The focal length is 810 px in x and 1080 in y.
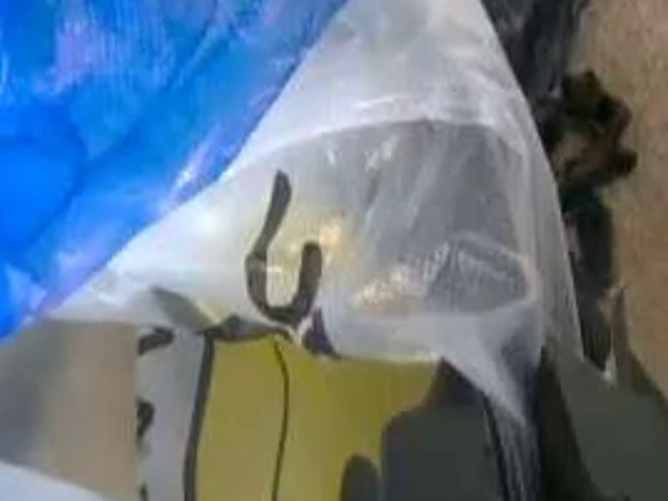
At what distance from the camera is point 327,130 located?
123mm

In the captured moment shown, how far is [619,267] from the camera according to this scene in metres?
0.428

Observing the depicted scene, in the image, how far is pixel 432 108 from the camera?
0.401ft

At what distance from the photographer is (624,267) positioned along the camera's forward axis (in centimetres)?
42.7

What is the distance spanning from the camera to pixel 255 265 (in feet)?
0.424

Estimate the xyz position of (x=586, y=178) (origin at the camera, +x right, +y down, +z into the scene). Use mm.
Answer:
(144, -30, 451)

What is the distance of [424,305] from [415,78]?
26 millimetres

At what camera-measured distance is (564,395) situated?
0.355 feet

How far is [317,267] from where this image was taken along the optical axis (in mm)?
125

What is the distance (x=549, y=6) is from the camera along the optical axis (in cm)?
48.9

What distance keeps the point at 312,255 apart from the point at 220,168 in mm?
18

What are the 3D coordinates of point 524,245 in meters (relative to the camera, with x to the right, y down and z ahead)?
(0.029, 0.000, 0.122)

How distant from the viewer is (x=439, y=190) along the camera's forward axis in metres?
0.121

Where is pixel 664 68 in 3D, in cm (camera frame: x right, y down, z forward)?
(18.6, -7.6, 44.8)
